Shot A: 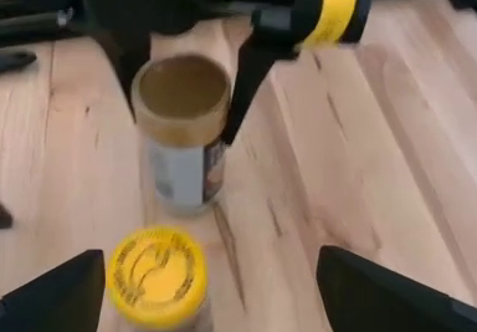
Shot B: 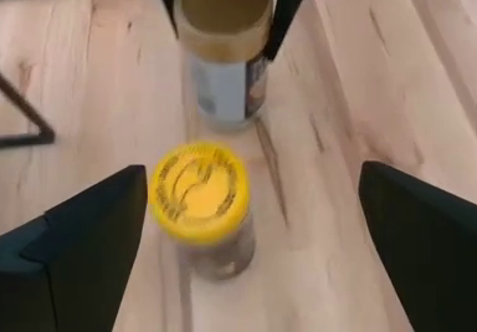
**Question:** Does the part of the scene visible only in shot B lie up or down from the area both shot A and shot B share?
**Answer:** Down

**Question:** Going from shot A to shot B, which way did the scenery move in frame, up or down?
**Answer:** Up

